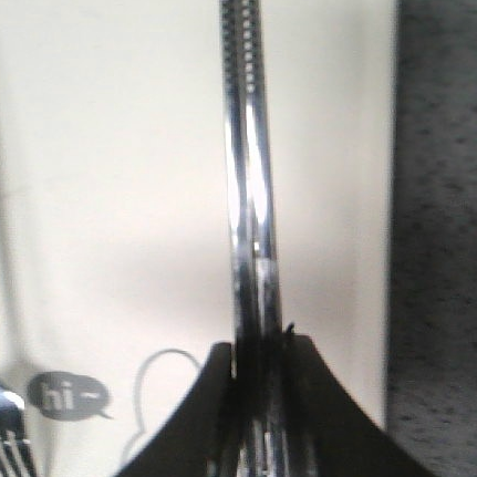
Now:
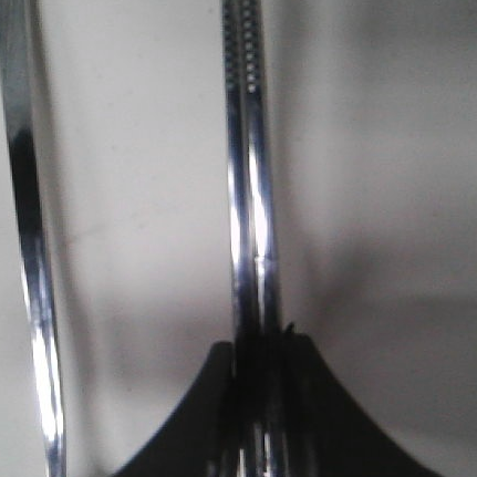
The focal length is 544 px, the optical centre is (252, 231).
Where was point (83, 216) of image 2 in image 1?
[12, 180]
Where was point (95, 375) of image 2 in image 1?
[19, 291]
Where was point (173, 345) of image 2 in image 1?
[73, 269]
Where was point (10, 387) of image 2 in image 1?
out of view
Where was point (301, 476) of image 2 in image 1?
on the gripper
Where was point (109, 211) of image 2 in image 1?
[30, 177]
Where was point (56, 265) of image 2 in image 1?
out of view
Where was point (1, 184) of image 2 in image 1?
out of view
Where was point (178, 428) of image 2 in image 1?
on the gripper
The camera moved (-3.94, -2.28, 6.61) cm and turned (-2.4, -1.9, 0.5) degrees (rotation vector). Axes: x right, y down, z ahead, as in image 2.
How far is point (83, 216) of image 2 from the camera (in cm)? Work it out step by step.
Match in image 1: (12, 180)
Lens distortion: small
Without the rotation = (12, 180) rotated by (2.4, 1.9, -0.5) degrees = (32, 160)
Parallax in y = 160 - 216 = -56 px
Pixels from centre = 160 - 231 = -71 px
Depth = (focal length × move down - pixels from centre × move ahead) / parallax = (544 × (-2.28) - (-71) × 6.61) / (-56) = (-1240.32 - (-469.31)) / (-56) = -771.01 / (-56) = 13.8 cm
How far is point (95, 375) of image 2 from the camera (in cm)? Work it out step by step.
Match in image 1: (19, 291)
Lens distortion: small
Without the rotation = (19, 291) rotated by (2.4, 1.9, -0.5) degrees = (41, 269)
Parallax in y = 269 - 375 = -106 px
Pixels from centre = 269 - 231 = 38 px
Depth = (focal length × move down - pixels from centre × move ahead) / parallax = (544 × (-2.28) - 38 × 6.61) / (-106) = (-1240.32 - 251.18) / (-106) = -1491.5 / (-106) = 14.1 cm
